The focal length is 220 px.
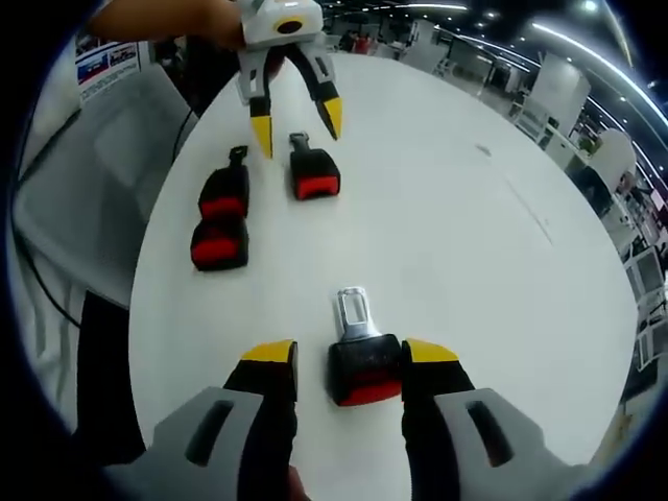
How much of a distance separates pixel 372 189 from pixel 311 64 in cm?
17.0

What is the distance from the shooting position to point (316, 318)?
0.17 metres

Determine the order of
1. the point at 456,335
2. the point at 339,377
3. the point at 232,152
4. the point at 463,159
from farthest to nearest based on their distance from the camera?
the point at 463,159, the point at 232,152, the point at 456,335, the point at 339,377

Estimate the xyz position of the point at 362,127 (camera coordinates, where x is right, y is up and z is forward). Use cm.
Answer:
(4.1, 22.6, 35.3)

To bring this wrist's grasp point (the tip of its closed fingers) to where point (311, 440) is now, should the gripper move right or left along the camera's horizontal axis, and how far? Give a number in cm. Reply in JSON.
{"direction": "left", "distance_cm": 2.4}

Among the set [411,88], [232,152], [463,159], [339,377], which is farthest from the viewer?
[411,88]

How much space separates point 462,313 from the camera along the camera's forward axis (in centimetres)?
18.5

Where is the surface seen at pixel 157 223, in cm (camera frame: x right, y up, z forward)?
(-22.4, 3.6, 20.2)

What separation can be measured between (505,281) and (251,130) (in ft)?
1.50

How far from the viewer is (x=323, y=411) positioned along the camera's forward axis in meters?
0.13

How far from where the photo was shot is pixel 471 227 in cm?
26.0

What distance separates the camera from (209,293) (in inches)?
6.61

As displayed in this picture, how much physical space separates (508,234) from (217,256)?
1.231 feet

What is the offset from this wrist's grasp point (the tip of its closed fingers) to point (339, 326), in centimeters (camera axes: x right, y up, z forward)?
(-0.4, 0.4, 4.3)

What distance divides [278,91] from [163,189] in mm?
439

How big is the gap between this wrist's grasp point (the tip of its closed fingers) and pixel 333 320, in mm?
46

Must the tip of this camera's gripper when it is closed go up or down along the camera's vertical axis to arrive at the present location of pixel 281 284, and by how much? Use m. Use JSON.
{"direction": "up", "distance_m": 0.035}

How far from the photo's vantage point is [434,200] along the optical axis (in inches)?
10.84

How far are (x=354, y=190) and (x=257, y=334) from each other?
195 millimetres

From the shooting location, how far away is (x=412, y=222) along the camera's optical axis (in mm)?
246

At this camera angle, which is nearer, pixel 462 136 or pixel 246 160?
pixel 246 160

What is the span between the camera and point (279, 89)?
493mm

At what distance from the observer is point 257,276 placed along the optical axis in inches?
7.27

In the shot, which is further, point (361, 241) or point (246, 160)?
point (246, 160)

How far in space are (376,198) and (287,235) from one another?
0.12m

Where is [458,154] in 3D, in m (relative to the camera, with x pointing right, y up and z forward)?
(0.229, 0.189, 0.354)
